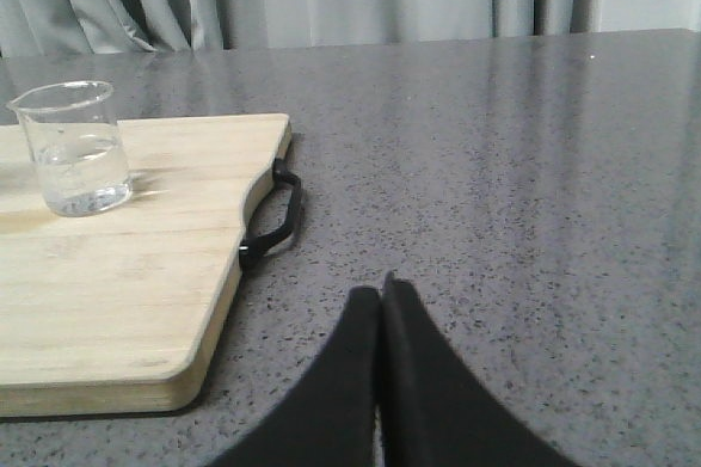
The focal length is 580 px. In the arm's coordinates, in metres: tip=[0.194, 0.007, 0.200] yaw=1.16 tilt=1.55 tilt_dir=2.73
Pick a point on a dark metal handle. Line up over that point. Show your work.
Dark metal handle: pixel (253, 249)
Going straight down, the gripper lands: below the picture
Error right in the picture: about -0.069 m
Error up in the picture: about 0.154 m
Picture right, in the arm's axes = (cos(yaw), sin(yaw)) = (cos(1.16), sin(1.16)) = (0.399, 0.917)
Picture up, in the arm's axes = (-sin(yaw), cos(yaw)) = (-0.917, 0.399)
Move = error right * picture right + error up * picture up = -0.069 * (0.399, 0.917) + 0.154 * (-0.917, 0.399) = (-0.169, -0.002) m
New position = tip + move = (0.194, 0.007) + (-0.169, -0.002) = (0.025, 0.005) m
Distance to move = sqrt((-0.169)^2 + (-0.002)^2) = 0.169 m
Lined up before moving (within 0.02 m)? 0.169 >= 0.02, so no
